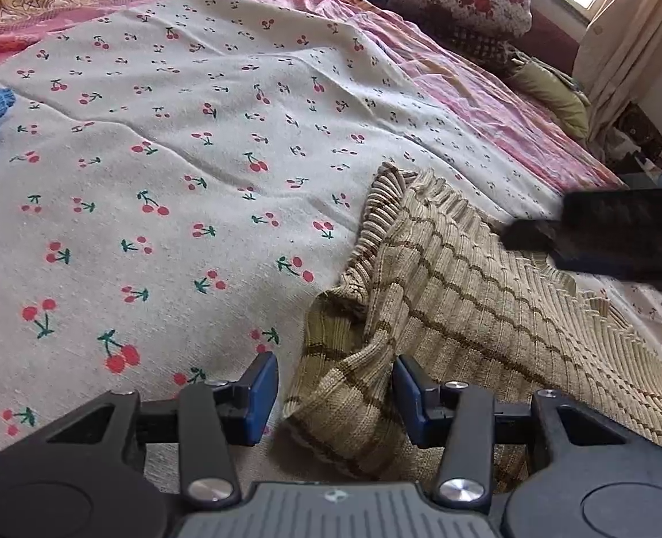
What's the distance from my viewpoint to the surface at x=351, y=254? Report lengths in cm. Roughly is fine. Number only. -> 23
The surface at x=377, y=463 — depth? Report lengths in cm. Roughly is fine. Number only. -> 14
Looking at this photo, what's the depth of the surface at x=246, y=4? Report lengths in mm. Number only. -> 427
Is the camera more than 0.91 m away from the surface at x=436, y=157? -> no
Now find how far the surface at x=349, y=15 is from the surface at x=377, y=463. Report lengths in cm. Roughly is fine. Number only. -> 81
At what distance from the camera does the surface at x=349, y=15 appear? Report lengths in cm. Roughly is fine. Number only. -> 73
